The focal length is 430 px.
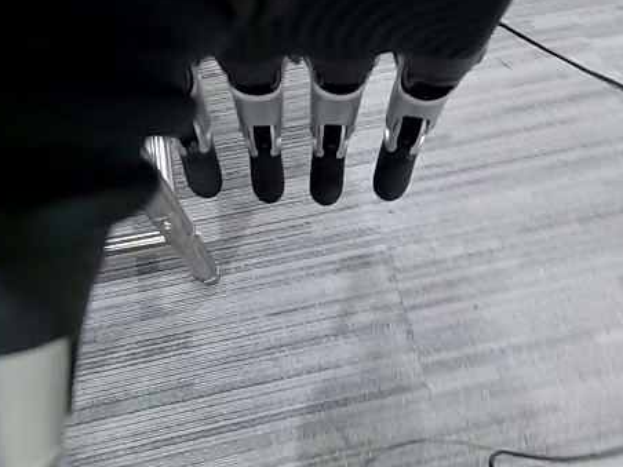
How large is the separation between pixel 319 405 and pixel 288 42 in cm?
53.3

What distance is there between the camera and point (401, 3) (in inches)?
3.05

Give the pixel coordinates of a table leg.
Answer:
(179, 237)

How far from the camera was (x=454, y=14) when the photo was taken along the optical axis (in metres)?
0.081

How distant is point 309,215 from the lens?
0.654m

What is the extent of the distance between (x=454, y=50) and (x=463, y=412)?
1.832ft

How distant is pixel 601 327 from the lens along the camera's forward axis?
0.598 m

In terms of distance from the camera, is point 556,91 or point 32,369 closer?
point 32,369

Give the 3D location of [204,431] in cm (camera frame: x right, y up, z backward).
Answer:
(-13.7, -25.5, -53.2)

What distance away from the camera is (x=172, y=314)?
588mm

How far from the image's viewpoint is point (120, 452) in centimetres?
51.3

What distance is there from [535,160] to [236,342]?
1.730ft

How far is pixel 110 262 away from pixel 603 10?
3.032 ft

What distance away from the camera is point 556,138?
715 mm

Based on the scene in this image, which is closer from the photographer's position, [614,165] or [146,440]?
[146,440]

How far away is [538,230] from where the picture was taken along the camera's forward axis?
0.651m

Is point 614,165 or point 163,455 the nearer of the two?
point 163,455

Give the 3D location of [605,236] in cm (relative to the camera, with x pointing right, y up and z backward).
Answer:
(42.3, -0.6, -65.0)
